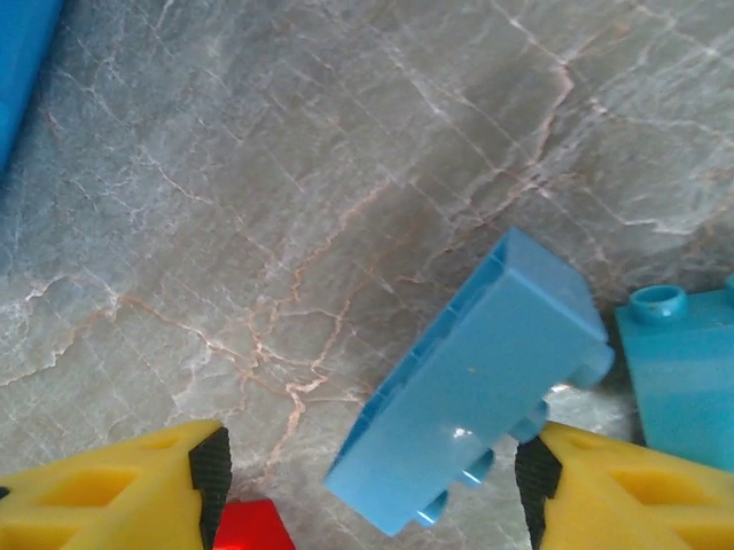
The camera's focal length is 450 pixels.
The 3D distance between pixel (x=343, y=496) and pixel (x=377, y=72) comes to 92 mm.
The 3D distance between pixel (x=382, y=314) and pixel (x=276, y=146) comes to 49 mm.
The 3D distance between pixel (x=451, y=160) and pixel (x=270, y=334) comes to 69 mm.
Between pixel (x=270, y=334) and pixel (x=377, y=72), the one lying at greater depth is pixel (x=270, y=334).
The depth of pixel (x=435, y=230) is 104 mm.
